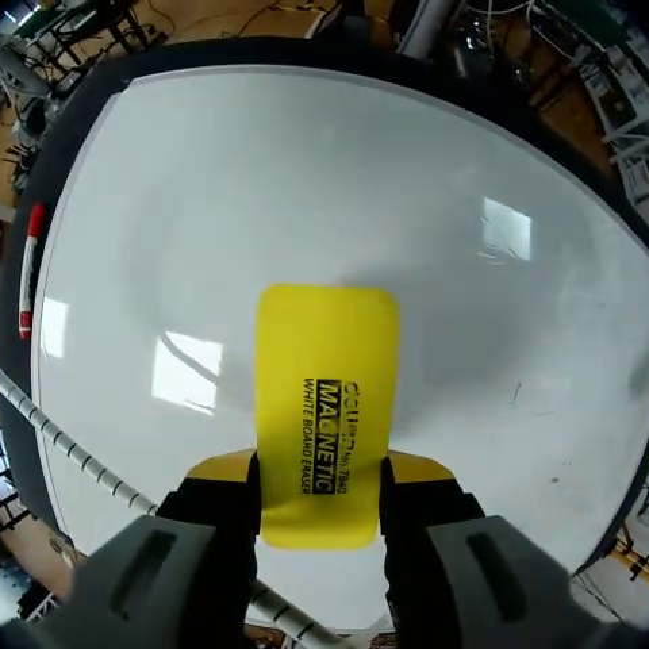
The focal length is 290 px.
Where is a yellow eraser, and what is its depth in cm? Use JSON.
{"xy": [327, 338], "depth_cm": 9.6}
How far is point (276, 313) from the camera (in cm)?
9.5
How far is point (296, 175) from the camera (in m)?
0.18
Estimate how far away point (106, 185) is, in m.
0.17
